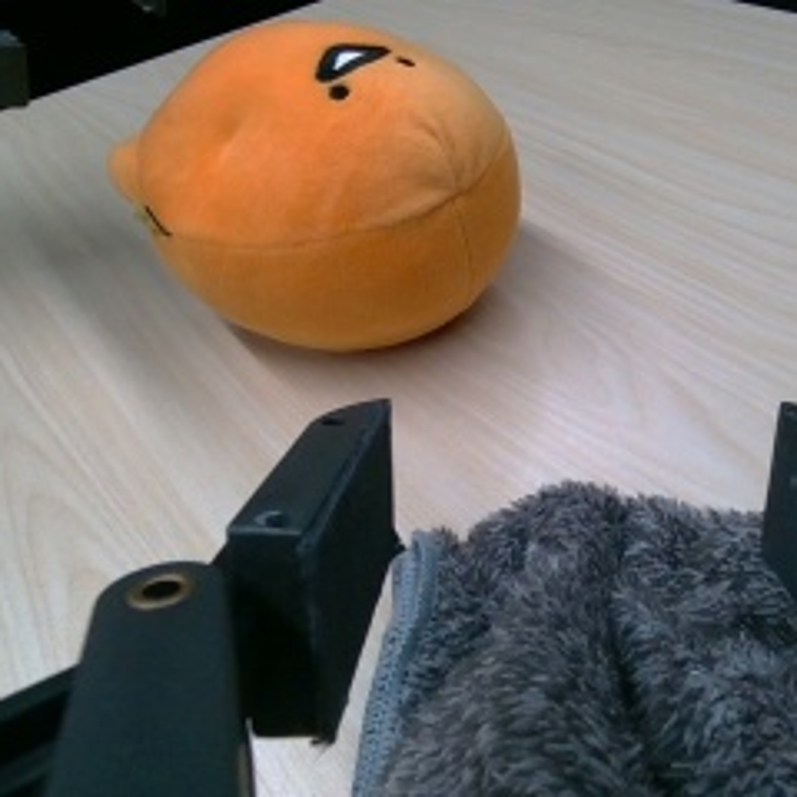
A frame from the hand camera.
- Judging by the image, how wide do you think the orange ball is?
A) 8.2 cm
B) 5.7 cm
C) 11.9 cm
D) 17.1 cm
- C)
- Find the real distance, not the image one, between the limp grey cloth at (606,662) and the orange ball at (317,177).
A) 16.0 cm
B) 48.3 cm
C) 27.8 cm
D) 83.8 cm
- A)
